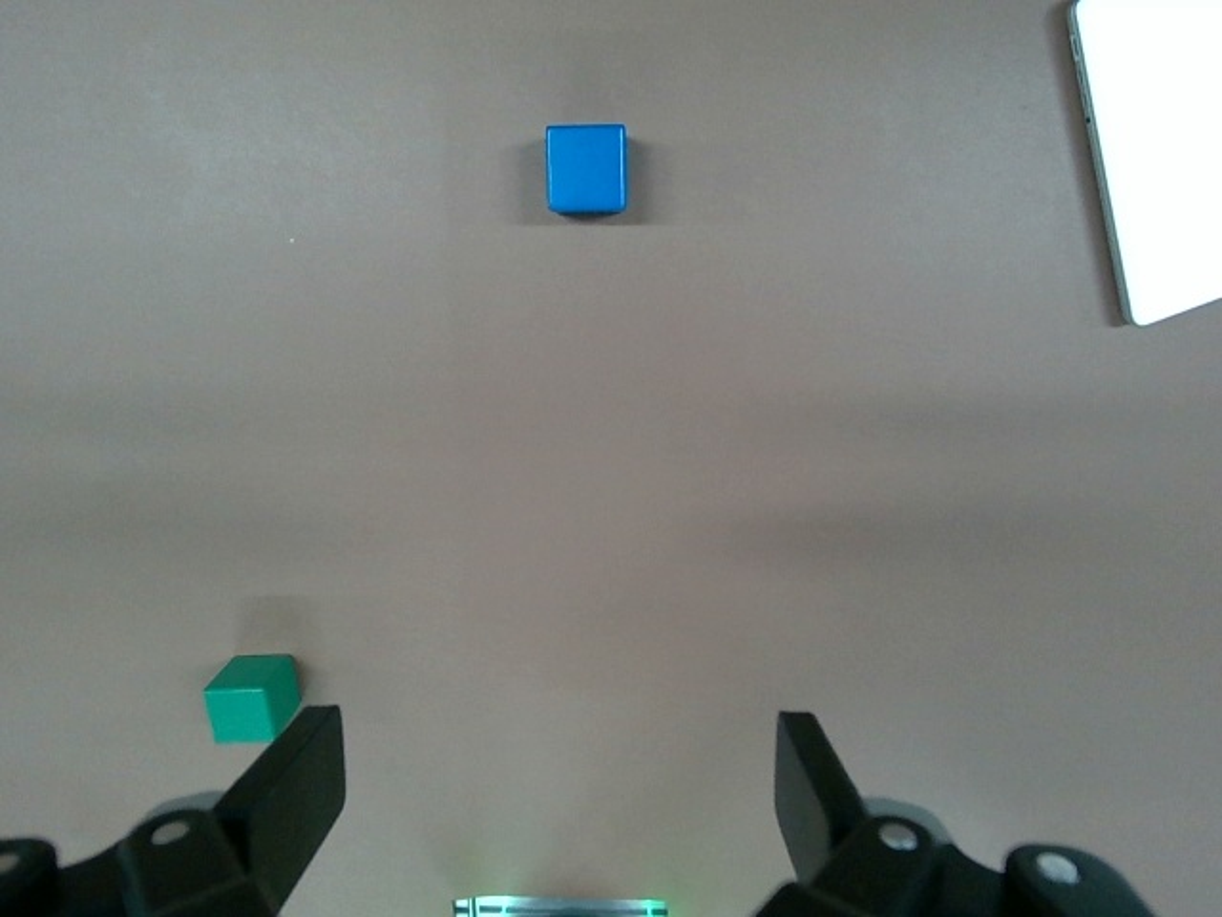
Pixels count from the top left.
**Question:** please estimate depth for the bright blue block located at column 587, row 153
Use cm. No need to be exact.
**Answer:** Around 45cm.

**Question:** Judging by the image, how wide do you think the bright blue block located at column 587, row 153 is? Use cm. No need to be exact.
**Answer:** Around 5cm.

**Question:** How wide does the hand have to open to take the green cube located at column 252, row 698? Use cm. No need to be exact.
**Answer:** Around 7cm.

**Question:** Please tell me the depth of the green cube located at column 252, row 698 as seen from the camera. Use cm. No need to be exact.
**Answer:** Around 56cm.

